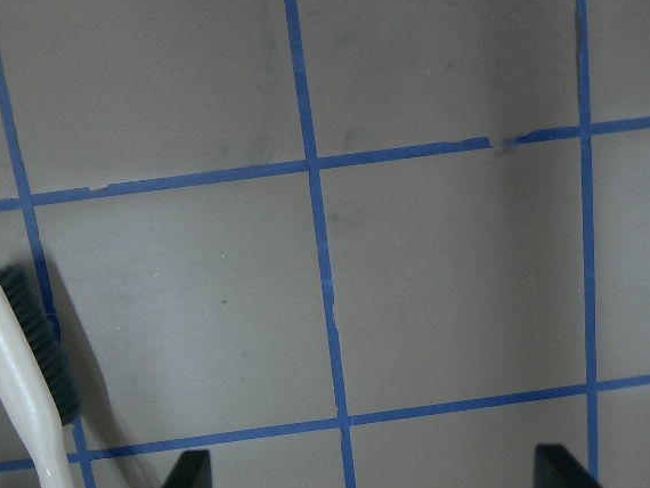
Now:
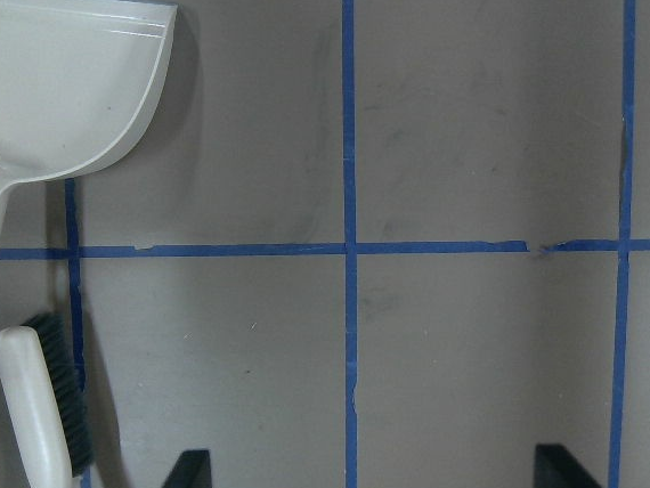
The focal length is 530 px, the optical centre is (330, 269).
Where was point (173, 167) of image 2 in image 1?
[116, 98]
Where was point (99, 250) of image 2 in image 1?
[53, 195]
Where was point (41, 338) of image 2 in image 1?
[6, 291]
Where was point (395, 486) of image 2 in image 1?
[383, 395]
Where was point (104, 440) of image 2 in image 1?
[89, 387]
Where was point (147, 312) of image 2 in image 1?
[113, 254]
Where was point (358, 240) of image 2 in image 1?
[319, 154]
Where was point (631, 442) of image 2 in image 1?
[605, 325]
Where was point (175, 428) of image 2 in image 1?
[158, 366]
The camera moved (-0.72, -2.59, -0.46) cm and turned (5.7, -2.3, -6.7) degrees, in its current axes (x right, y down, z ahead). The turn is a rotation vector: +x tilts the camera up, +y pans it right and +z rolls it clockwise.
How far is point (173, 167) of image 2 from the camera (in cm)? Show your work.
In image 1: (116, 98)
Lens distortion: small
Without the rotation = (116, 98) rotated by (-5.7, 2.3, 6.7) degrees = (163, 135)
Parallax in y = 135 − 167 = -32 px
Pixels from centre = 135 − 269 = -134 px
Depth = (focal length × move down − pixels from centre × move ahead) / parallax = (530 × (-2.59) − (-134) × (-0.46)) / (-32) = (-1372.7 − 61.64) / (-32) = -1434.34 / (-32) = 44.8 cm
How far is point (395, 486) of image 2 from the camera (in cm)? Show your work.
In image 1: (383, 395)
Lens distortion: small
Without the rotation = (383, 395) rotated by (-5.7, 2.3, 6.7) degrees = (388, 460)
Parallax in y = 460 − 486 = -26 px
Pixels from centre = 460 − 269 = 191 px
Depth = (focal length × move down − pixels from centre × move ahead) / parallax = (530 × (-2.59) − 191 × (-0.46)) / (-26) = (-1372.7 − (-87.86)) / (-26) = -1284.84 / (-26) = 49.4 cm
